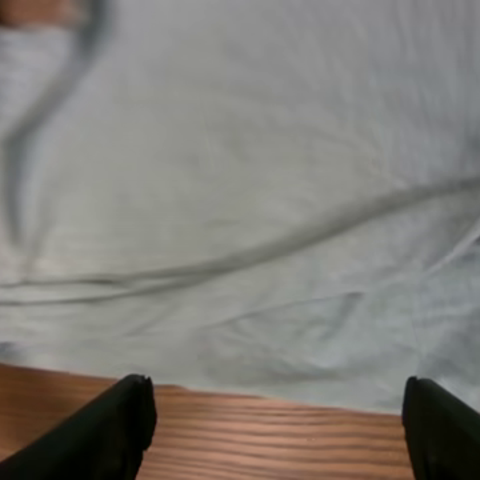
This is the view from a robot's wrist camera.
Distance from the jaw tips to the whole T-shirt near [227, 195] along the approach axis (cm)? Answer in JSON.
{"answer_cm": 18.3}
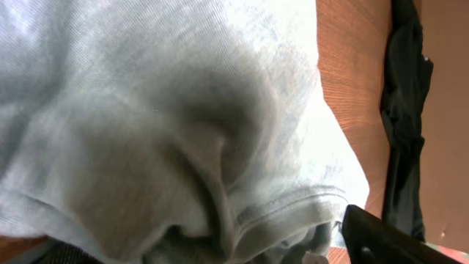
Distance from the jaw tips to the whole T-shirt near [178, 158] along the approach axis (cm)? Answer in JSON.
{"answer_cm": 0.7}
